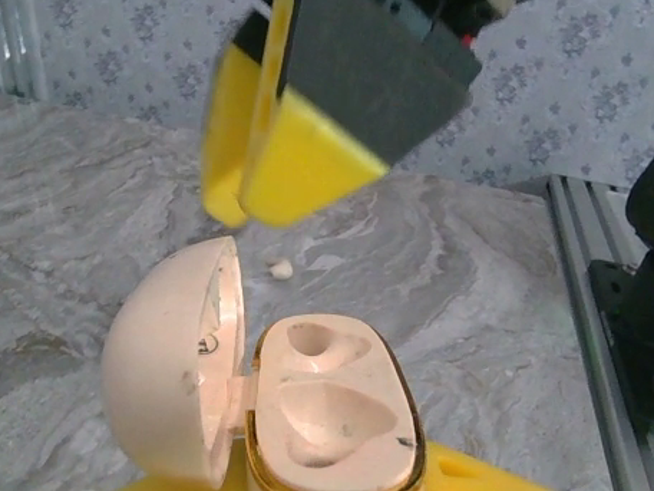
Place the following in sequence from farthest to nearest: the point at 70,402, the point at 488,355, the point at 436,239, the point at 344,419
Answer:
1. the point at 436,239
2. the point at 488,355
3. the point at 70,402
4. the point at 344,419

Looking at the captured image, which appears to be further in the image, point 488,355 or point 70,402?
point 488,355

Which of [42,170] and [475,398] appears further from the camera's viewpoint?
[42,170]

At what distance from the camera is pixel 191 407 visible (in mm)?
61

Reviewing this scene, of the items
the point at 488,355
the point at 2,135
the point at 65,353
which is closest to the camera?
the point at 65,353

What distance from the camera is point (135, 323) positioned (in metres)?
0.067

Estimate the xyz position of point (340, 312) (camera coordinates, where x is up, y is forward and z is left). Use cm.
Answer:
(-5.0, 42.4, -1.0)

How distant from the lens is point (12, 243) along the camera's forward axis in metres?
0.440

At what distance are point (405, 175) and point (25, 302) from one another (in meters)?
0.424

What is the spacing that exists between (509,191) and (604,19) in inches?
7.86

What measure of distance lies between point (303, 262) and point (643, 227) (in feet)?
0.827

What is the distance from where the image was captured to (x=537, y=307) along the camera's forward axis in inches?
18.23

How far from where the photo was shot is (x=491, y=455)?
32.6 cm

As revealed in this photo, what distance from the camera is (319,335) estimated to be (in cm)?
8.4

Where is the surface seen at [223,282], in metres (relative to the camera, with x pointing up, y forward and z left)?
(-0.005, 0.082, 0.015)

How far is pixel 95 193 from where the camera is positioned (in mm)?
526

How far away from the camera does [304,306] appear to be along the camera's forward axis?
0.423 meters

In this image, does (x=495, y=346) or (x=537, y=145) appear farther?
(x=537, y=145)

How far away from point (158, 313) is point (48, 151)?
0.598 m

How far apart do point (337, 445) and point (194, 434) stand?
17 millimetres

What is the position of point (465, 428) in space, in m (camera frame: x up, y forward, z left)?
(-0.112, 0.342, -0.085)

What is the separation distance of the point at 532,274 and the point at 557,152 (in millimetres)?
236

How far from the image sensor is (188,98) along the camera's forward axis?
0.748 meters
